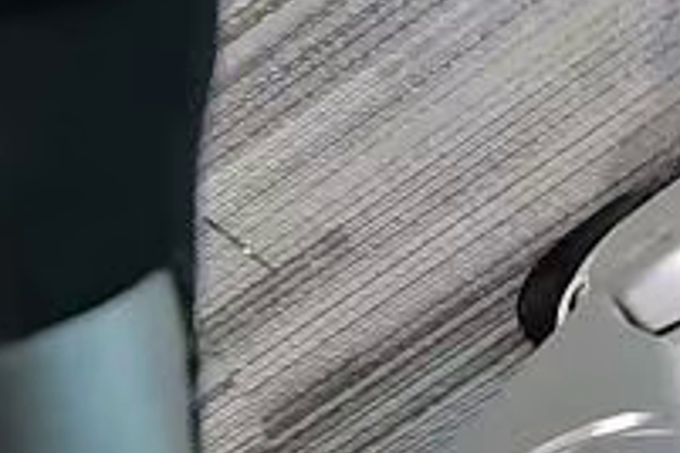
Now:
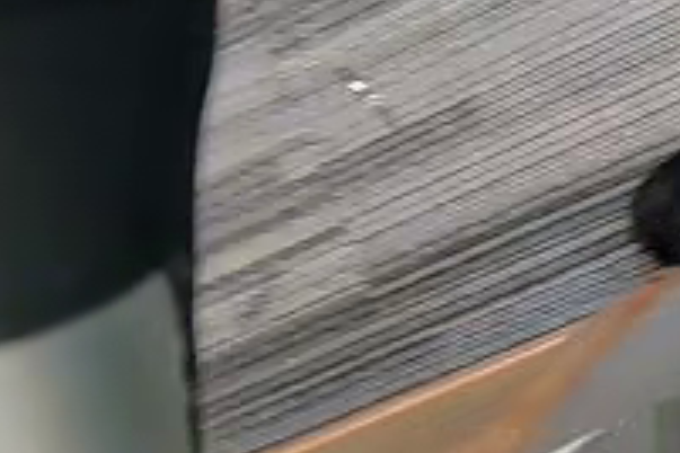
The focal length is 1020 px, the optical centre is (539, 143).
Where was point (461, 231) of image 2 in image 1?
[351, 363]
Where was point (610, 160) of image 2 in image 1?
[489, 262]
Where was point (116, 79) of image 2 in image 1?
on the gripper
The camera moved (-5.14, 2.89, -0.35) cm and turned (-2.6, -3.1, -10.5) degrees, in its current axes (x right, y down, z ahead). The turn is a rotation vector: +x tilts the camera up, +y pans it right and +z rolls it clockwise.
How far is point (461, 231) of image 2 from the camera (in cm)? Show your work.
Match in image 1: (351, 363)
Lens distortion: small
Without the rotation = (351, 363) rotated by (2.6, 3.1, 10.5) degrees = (377, 281)
Parallax in x = 377 - 461 = -84 px
Pixels from centre = 377 - 539 = -162 px
Depth = (focal length × move right - pixels from centre × move ahead) / parallax = (1020 × (-5.14) - (-162) × (-0.35)) / (-84) = (-5242.8 - 56.7) / (-84) = -5299.5 / (-84) = 63.1 cm
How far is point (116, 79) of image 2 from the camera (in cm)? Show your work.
Match in image 1: it moves with the camera, so can't triangulate
Depth ≈ 5.5 cm
